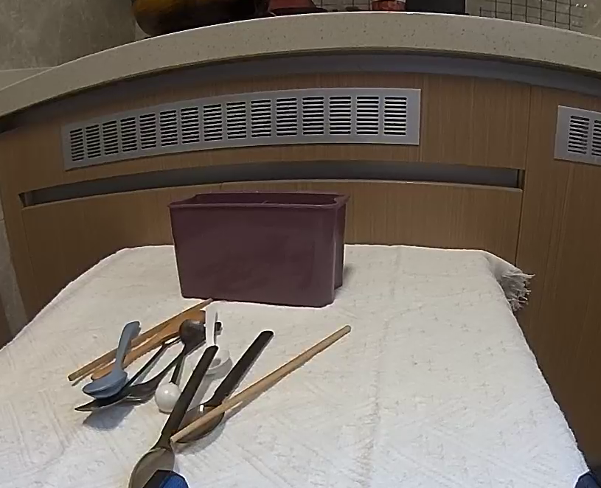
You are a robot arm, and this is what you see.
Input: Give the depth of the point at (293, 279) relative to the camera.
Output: 46.2 cm
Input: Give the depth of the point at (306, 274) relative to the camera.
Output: 45.6 cm
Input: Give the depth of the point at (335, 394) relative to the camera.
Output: 31.8 cm
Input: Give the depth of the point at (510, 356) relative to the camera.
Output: 34.7 cm
